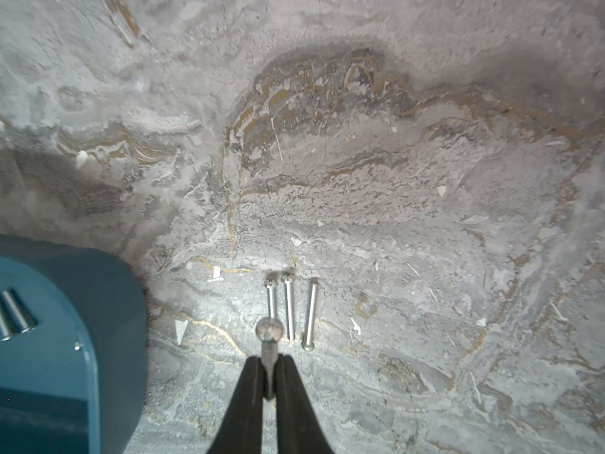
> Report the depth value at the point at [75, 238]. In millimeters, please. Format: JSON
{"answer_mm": 166}
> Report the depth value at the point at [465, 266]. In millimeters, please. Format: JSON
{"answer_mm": 176}
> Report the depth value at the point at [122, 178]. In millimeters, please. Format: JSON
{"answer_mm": 161}
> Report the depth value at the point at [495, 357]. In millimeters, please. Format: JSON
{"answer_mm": 185}
